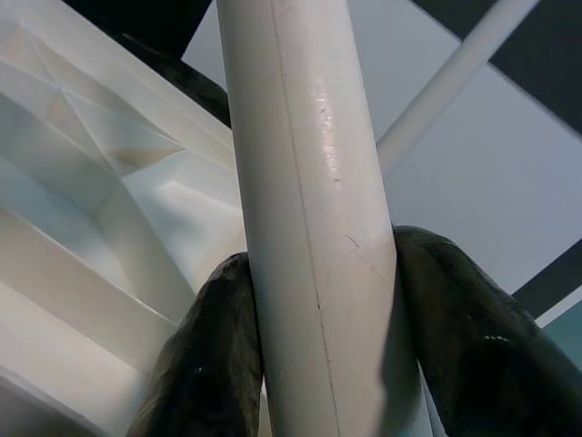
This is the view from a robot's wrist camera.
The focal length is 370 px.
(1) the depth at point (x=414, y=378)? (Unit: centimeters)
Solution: Roughly 7.6 centimeters.
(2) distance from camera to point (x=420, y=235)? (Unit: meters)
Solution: Roughly 0.082 meters.
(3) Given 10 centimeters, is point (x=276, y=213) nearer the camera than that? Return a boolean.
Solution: True
